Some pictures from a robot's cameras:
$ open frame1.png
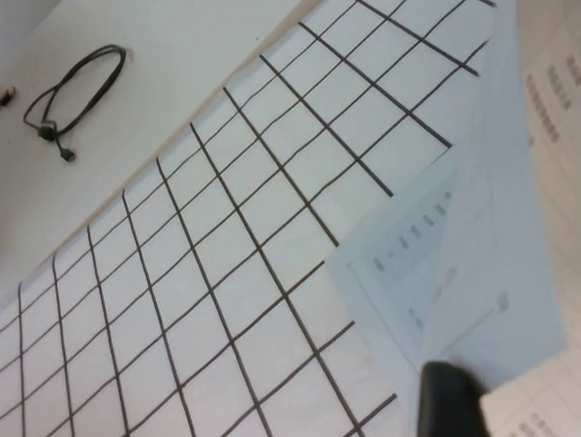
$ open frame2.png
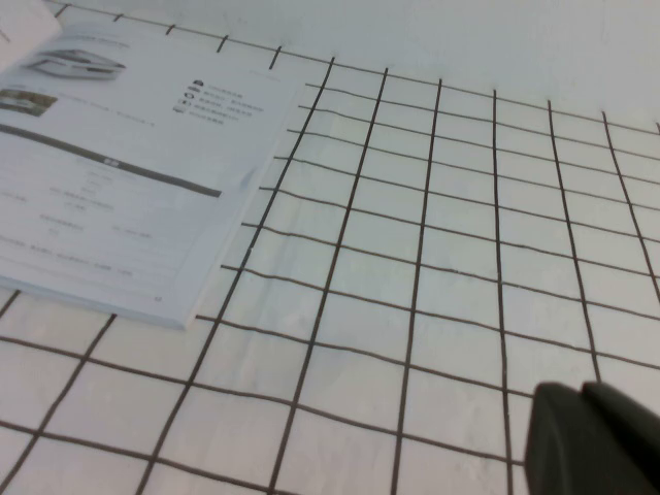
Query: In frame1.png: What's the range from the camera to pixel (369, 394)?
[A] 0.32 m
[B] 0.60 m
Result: A
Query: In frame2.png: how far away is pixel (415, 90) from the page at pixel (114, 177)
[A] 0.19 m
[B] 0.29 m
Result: B
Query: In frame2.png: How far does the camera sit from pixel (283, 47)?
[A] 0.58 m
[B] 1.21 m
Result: A
